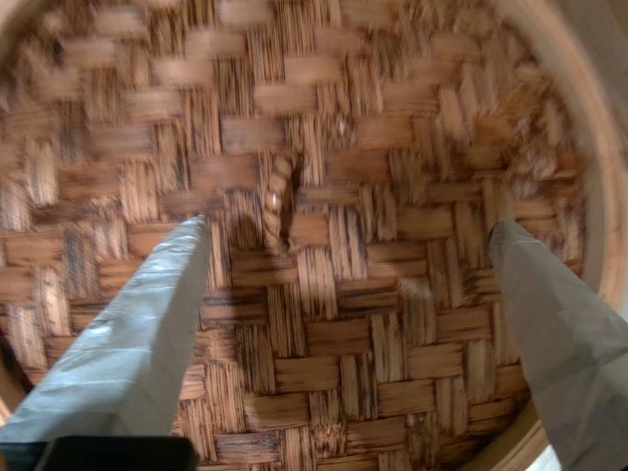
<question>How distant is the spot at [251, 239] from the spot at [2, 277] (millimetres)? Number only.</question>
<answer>95</answer>
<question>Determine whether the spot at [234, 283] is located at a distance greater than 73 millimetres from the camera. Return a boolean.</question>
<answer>True</answer>
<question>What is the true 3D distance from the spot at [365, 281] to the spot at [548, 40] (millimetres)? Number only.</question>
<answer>123</answer>
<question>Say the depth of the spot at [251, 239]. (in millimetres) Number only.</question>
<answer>158</answer>
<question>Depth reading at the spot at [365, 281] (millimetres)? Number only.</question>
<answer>159</answer>
